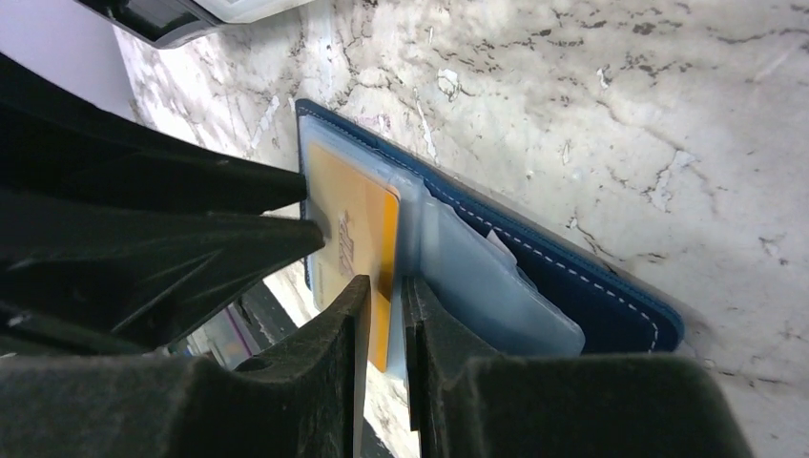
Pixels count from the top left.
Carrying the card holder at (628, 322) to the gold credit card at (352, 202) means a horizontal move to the left in the frame.
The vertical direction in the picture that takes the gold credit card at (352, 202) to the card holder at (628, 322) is down.
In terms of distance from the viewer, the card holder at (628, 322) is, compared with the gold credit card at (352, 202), closer.
